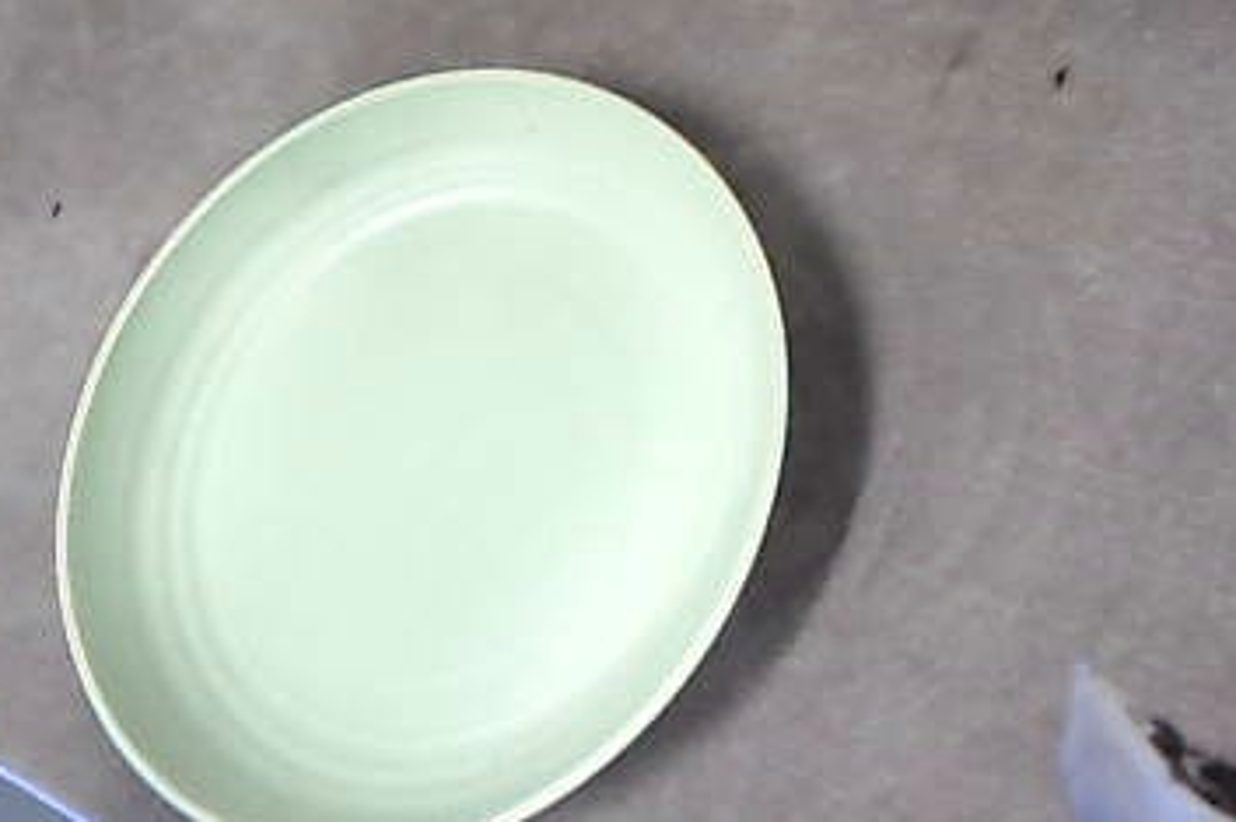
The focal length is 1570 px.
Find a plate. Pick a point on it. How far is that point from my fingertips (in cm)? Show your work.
Where the fingertips would meet: pixel (541, 740), depth ≈ 13.4 cm
Plate: pixel (432, 421), depth ≈ 39.9 cm
Forward = object depth - fingertip depth = 39.9 - 13.4 = 26.5 cm
Right of the fingertips ≈ -2.8 cm
Down from the fingertips ≈ -3.0 cm
Total distance = √(forward² + right² + down²) = √(26.5² + (-2.8)² + (-3.0)²) = 26.8 cm
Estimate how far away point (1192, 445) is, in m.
0.32
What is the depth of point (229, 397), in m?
0.43
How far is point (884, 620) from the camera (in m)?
0.34
